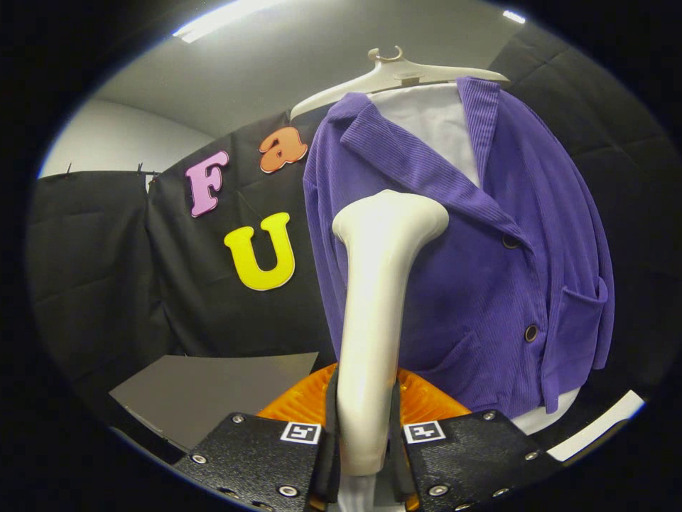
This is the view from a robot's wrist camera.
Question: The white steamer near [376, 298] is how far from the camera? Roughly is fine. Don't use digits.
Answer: twelve centimetres

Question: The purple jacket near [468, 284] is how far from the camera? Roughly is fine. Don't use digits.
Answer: twenty-one centimetres

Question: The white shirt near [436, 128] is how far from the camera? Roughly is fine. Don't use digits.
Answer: twenty-three centimetres

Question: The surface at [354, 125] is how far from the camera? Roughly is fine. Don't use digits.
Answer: twenty-two centimetres

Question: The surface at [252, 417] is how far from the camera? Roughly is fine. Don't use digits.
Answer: six centimetres

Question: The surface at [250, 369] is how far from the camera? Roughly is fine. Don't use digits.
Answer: thirty-six centimetres

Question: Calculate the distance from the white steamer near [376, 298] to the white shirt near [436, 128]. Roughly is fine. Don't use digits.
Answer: twenty-five centimetres

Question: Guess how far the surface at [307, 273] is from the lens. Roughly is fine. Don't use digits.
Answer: eighty-five centimetres

